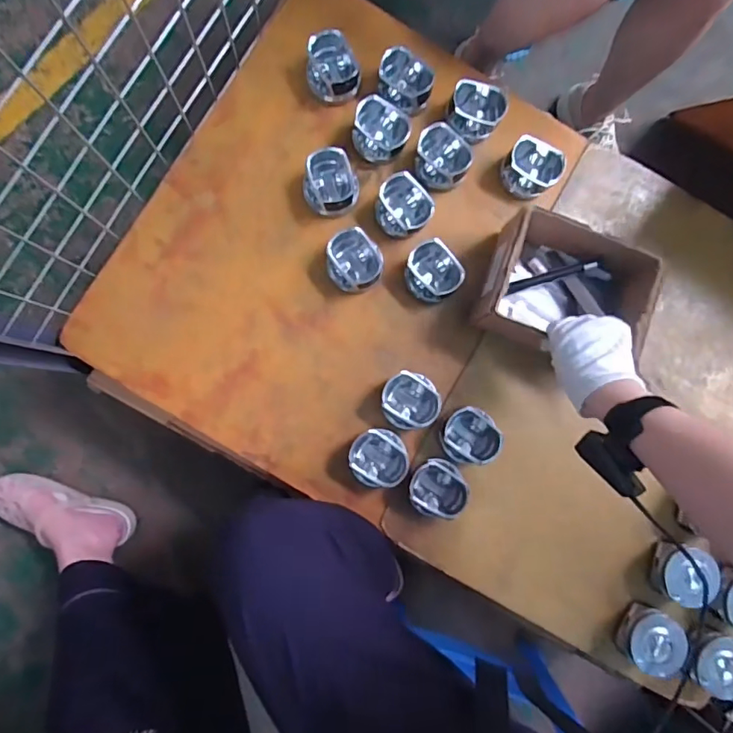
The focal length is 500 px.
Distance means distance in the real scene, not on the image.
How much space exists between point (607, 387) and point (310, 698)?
15.28 inches

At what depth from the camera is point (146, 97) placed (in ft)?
1.84

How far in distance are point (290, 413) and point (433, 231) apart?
32.2 centimetres

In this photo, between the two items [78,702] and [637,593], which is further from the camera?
[637,593]

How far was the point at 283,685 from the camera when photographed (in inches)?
16.31

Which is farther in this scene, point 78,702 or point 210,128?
point 210,128

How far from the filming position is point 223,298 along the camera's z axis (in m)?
0.68

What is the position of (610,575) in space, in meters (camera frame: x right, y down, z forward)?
(0.332, 0.286, 0.683)

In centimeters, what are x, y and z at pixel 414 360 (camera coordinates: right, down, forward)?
(6.6, -0.8, 68.5)

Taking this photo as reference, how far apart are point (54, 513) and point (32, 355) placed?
14.09 inches

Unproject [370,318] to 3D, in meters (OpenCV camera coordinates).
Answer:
(0.006, -0.065, 0.681)

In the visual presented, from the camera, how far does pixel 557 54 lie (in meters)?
0.95

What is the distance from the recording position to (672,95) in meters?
0.97

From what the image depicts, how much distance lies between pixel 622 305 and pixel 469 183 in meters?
0.27

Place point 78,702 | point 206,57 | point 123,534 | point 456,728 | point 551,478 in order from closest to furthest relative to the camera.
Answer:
point 456,728 → point 78,702 → point 206,57 → point 551,478 → point 123,534

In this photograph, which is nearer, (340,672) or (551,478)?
(340,672)

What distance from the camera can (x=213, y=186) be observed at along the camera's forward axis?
2.216ft

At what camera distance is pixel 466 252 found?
0.70 metres

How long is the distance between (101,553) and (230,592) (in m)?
0.47

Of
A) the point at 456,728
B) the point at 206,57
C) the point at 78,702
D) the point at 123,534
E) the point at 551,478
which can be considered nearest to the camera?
the point at 456,728

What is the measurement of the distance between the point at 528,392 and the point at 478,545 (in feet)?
0.72

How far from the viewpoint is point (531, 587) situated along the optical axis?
682mm

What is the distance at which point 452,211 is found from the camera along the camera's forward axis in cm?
70.4
